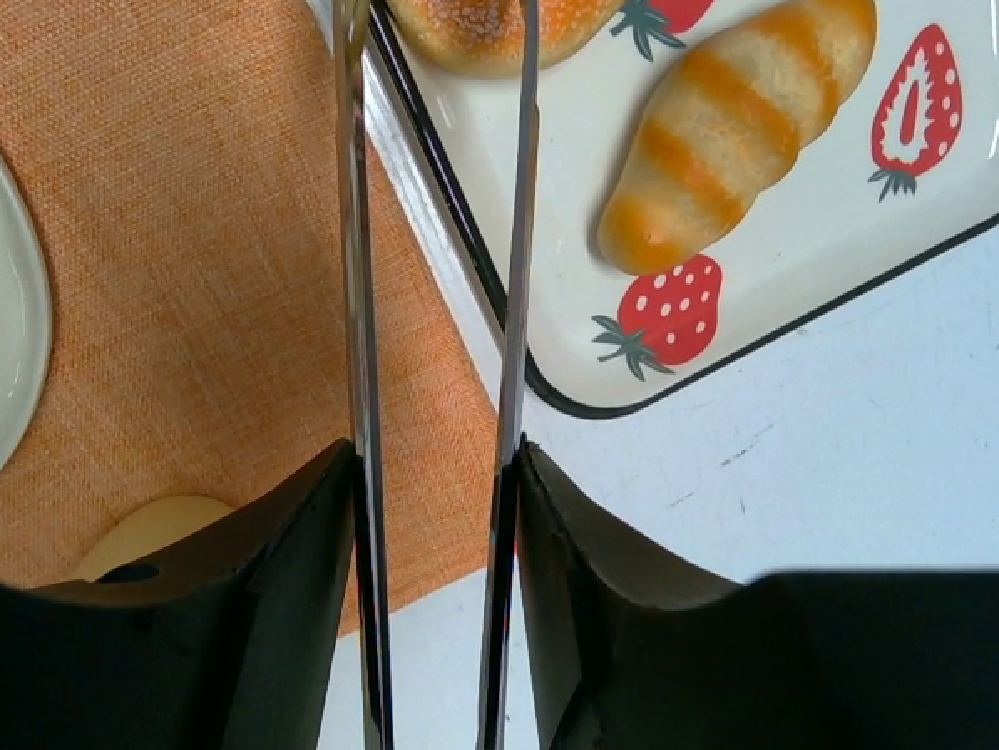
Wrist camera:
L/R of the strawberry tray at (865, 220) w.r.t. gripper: Right
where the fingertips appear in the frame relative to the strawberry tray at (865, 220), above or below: Below
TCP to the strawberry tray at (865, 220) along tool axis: 0.161m
